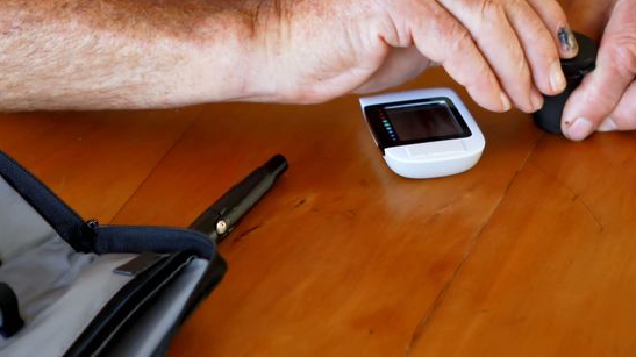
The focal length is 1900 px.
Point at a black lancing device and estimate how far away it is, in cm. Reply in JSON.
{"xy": [571, 84], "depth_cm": 93.4}
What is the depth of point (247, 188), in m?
0.88
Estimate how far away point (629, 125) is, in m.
0.93
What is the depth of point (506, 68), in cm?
92.2
